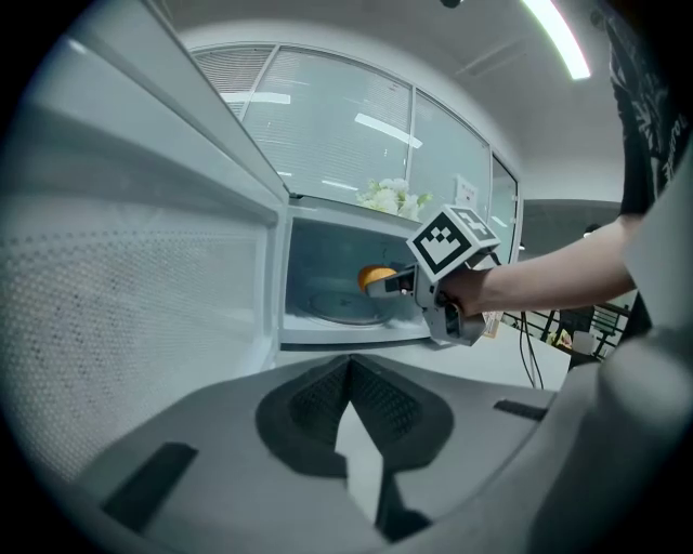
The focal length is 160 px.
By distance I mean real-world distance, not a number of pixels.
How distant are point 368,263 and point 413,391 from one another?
510mm

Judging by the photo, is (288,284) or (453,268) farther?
(288,284)

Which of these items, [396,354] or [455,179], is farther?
[455,179]

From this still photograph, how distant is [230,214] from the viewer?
9.4 cm

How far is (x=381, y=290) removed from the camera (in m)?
0.248

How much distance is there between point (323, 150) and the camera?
799mm

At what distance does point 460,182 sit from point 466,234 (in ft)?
4.949

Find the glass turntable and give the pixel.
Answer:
[335, 312]

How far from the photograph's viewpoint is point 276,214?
0.162 m

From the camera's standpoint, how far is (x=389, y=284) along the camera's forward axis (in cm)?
23.3

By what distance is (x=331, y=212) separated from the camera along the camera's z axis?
233mm

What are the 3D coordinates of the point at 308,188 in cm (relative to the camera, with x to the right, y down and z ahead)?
(-21.6, -48.0, 82.9)

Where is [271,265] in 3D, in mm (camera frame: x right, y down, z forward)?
(-88, -11, 180)

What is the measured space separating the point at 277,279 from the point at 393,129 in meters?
1.280

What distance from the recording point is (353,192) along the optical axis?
35.62 inches

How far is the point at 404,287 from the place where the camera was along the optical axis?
22.0 cm

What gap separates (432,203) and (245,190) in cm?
130.7

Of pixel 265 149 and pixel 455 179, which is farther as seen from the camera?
pixel 455 179
